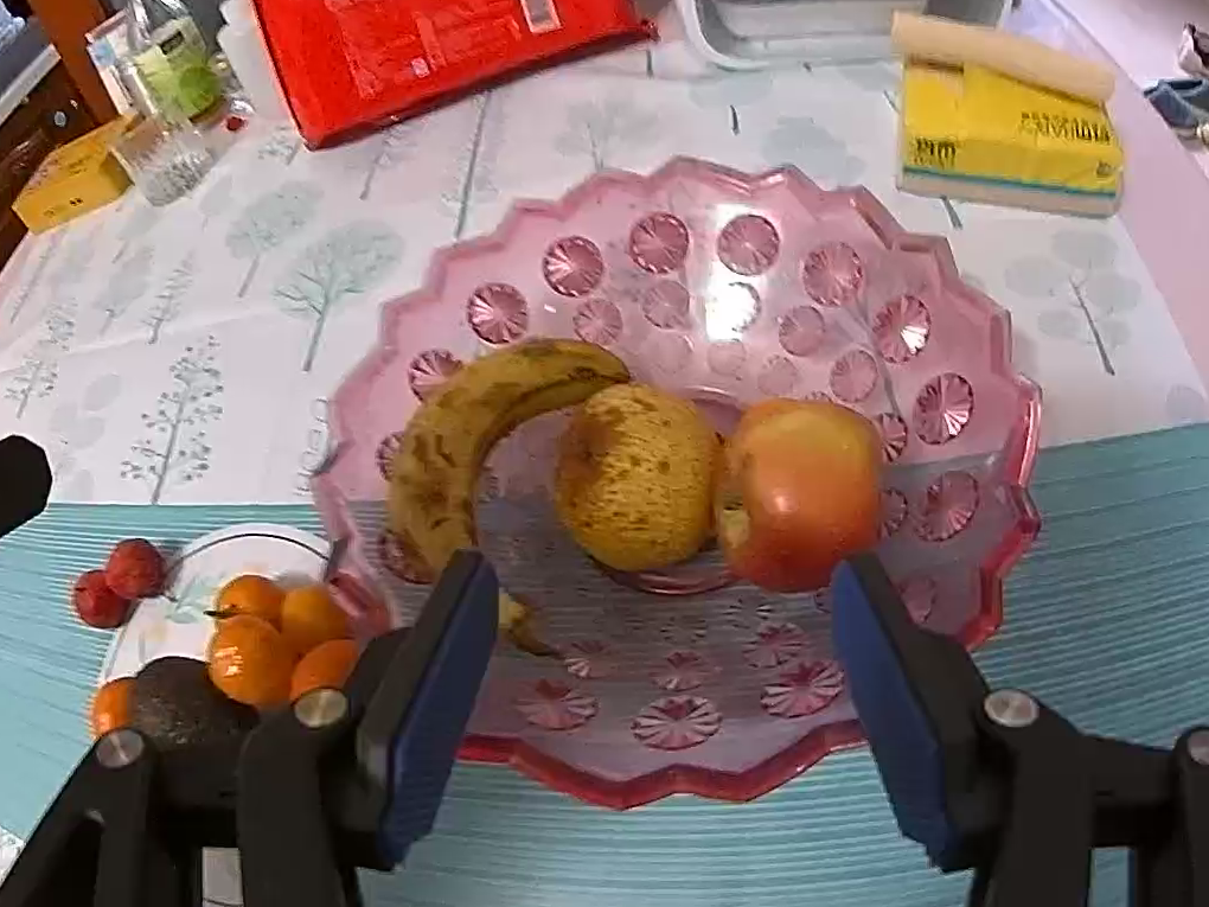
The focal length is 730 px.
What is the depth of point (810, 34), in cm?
48.7
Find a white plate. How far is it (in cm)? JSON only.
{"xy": [162, 627], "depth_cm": 30.4}
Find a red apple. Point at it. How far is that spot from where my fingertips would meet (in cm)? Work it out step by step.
Where the fingertips would meet: at (668, 574), depth ≈ 12.9 cm
Red apple: at (801, 461), depth ≈ 23.2 cm
Ahead = object depth − fingertip depth = 23.2 − 12.9 = 10.3 cm
Right of the fingertips ≈ 4.4 cm
Down from the fingertips ≈ -0.8 cm
Total distance = √(ahead² + right² + down²) = √(10.3² + 4.4² + (-0.8)²) = 11.2 cm
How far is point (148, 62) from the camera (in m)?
0.538
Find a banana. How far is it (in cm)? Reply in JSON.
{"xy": [518, 381], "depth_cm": 30.1}
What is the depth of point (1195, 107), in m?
1.505
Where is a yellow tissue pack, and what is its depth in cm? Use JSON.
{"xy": [986, 135], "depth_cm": 35.7}
